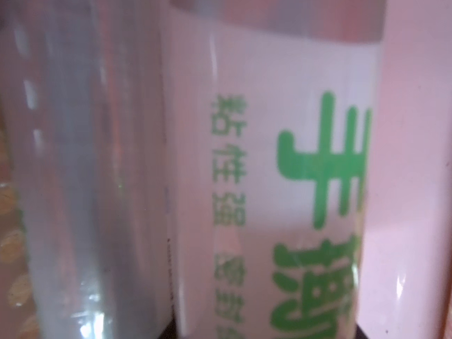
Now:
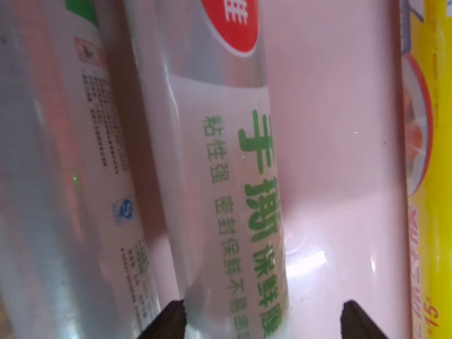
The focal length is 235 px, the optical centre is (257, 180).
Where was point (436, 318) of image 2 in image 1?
out of view
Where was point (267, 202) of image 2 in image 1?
moved
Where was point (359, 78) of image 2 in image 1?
[435, 88]
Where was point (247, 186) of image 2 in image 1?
moved
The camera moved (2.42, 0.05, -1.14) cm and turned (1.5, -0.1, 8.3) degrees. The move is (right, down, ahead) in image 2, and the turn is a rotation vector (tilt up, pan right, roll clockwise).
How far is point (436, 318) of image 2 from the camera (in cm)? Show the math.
Match in image 1: out of view, so can't triangulate
Estimated depth ~ 12.7 cm
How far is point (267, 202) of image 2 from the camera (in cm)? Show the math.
Match in image 1: it moved, so can't triangulate
Estimated depth ~ 8.4 cm
